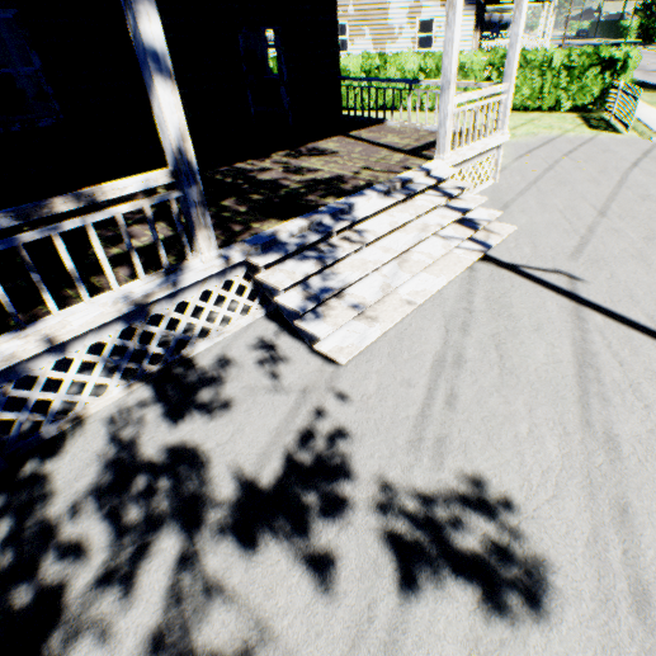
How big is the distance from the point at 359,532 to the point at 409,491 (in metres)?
0.52

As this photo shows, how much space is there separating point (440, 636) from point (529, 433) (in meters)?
1.86

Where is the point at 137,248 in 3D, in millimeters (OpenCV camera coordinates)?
(-2331, -999, 5174)

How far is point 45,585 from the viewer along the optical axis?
121 inches

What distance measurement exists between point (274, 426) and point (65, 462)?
73.8 inches

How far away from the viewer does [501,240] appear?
6.84m

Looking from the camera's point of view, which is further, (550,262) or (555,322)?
(550,262)

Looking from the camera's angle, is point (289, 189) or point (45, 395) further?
point (289, 189)

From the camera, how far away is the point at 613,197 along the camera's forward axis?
8086 mm

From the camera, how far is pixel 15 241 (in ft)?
11.0

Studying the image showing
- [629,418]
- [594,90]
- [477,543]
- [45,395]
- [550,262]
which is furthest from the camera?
[594,90]

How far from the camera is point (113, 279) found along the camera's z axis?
400 cm

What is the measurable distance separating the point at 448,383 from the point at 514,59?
24.2ft

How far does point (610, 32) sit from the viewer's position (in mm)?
71138

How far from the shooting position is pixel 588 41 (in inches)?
2696

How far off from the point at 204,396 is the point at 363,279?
241 centimetres

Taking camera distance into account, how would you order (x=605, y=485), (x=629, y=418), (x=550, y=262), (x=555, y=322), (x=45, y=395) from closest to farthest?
1. (x=605, y=485)
2. (x=629, y=418)
3. (x=45, y=395)
4. (x=555, y=322)
5. (x=550, y=262)

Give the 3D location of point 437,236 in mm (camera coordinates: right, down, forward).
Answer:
(1740, -1451, 6254)

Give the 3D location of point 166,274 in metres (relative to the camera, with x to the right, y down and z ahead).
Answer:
(-1.65, -0.56, 4.33)

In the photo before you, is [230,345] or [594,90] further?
[594,90]

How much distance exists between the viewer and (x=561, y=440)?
3564mm

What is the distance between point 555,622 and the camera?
2.54 metres

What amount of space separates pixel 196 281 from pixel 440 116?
5285mm
